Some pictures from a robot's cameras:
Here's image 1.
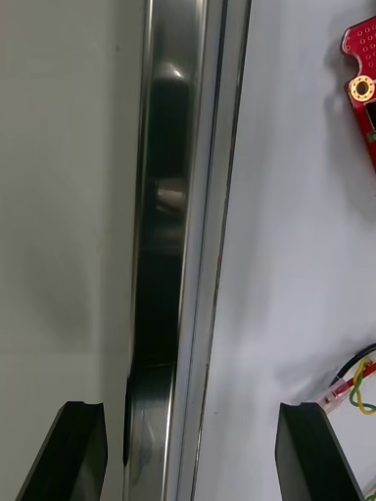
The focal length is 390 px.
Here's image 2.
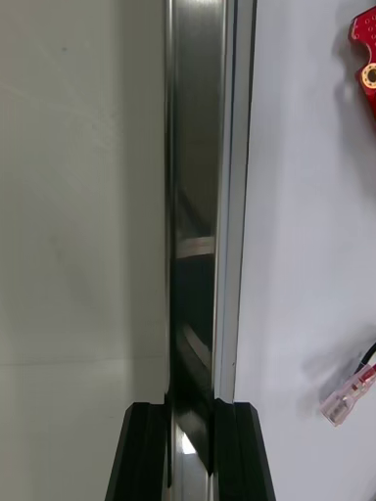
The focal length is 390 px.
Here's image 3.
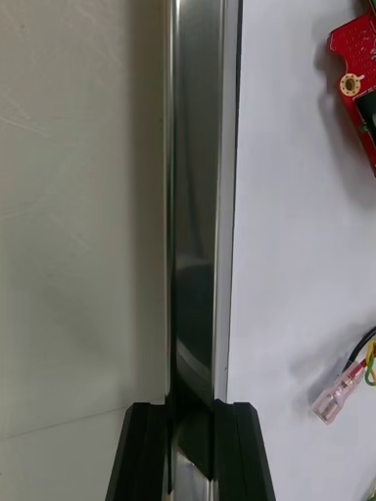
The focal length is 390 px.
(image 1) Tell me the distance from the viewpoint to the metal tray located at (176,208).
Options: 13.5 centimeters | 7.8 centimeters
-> 7.8 centimeters
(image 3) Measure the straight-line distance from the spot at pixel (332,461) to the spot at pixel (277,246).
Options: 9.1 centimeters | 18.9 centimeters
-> 9.1 centimeters
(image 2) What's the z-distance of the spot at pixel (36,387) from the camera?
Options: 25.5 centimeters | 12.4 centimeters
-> 12.4 centimeters
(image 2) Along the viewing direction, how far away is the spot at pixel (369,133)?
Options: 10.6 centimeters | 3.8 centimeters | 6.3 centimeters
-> 10.6 centimeters
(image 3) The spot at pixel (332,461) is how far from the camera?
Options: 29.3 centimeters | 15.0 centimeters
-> 15.0 centimeters
